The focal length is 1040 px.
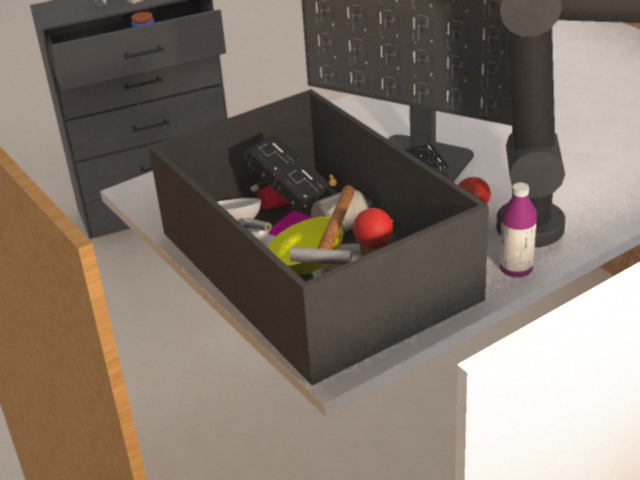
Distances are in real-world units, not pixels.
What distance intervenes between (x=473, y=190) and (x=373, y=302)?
1.646 feet

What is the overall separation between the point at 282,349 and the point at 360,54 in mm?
791

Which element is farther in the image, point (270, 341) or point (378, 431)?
point (378, 431)

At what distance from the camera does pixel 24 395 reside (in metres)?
2.180

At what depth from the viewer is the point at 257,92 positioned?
4.714 meters

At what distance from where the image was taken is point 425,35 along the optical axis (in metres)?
2.252

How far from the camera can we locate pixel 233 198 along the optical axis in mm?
2313

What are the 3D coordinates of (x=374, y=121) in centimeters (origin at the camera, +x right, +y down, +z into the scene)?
(13.8, -29.9, 262.0)

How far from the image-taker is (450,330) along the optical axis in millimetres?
1944

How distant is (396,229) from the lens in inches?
85.92

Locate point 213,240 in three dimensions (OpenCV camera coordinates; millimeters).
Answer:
(-206, 1, 2008)

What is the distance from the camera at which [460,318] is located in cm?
197.0

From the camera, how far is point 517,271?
2.054 m

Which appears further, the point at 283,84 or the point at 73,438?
the point at 283,84

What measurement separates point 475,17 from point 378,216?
1.761 feet

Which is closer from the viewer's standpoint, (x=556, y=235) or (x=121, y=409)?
(x=121, y=409)

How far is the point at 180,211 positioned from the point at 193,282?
14.8 cm

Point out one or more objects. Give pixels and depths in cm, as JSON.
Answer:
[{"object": "hammer", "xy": [328, 237], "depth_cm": 192.7}, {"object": "box", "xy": [286, 172], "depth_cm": 216.3}]
